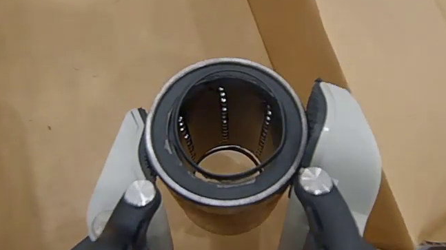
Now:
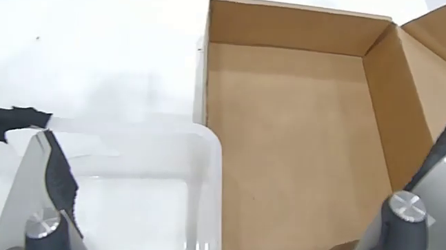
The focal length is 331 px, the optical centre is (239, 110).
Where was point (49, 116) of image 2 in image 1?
out of view
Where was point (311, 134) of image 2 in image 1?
[132, 8]
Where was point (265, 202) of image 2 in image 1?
[69, 127]
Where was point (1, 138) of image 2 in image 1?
out of view
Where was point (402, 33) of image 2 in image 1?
out of view
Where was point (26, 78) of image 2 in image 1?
out of view
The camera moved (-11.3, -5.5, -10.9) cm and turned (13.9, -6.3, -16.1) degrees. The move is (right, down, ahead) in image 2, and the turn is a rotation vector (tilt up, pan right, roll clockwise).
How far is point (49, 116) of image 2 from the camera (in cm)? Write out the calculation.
Same point in image 1: out of view, so can't triangulate
Depth by eye ≈ 21.6 cm
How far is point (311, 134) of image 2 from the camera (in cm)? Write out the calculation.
Same point in image 1: (132, 8)
Lens distortion: small
Without the rotation = (132, 8) rotated by (-13.9, 6.3, 16.1) degrees = (194, 73)
Shift in x = 194 - 311 = -117 px
Pixels from centre = 194 - 239 = -45 px
Depth = (focal length * move right - pixels from centre * move ahead) / shift = (331 * (-11.3) - (-45) * (-10.9)) / (-117) = (-3740.3 - 490.5) / (-117) = -4230.8 / (-117) = 36.2 cm
